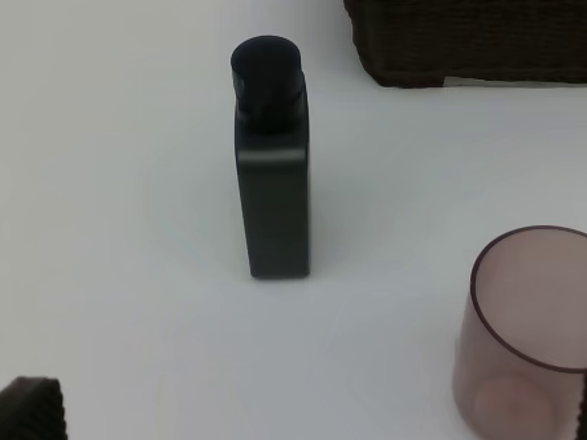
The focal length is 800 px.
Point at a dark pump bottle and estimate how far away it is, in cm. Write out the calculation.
Position in the image: (270, 122)
Edge pixels: (236, 158), (308, 156)
Span in the image = sqrt((308 - 236)^2 + (158 - 156)^2) = 72 px
Real span ≈ 3.1 cm
Depth = focal length * real span / span in the image = 800 * 3.1 / 72 = 34.4 cm
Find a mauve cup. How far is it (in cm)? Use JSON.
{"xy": [559, 302], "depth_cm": 35.0}
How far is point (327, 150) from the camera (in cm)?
49.9
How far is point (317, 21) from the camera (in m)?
0.579
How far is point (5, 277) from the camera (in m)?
0.442
